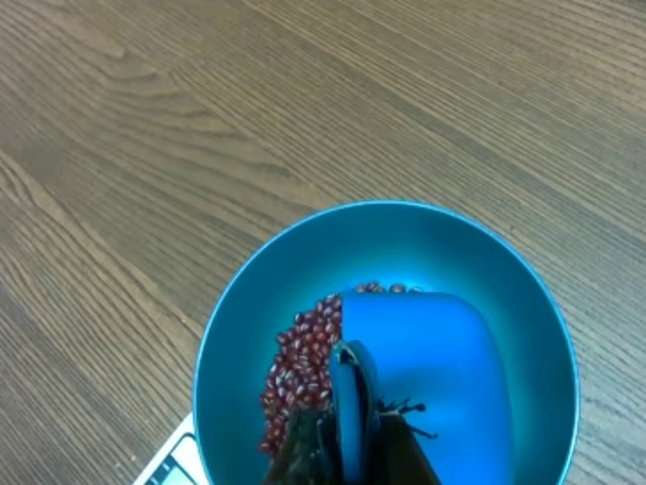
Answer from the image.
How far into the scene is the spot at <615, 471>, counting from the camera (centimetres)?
30.2

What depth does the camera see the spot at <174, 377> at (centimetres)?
37.8

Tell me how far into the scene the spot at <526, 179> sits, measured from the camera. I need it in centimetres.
36.7

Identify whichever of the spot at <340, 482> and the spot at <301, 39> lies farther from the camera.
spot at <301, 39>

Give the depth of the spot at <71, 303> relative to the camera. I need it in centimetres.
41.2

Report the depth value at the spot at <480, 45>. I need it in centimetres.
40.7

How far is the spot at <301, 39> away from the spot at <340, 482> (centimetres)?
41.6

